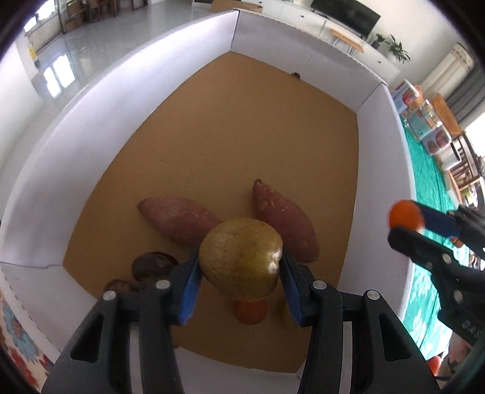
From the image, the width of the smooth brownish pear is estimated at 4.3 cm.
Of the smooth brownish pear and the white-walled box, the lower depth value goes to the smooth brownish pear.
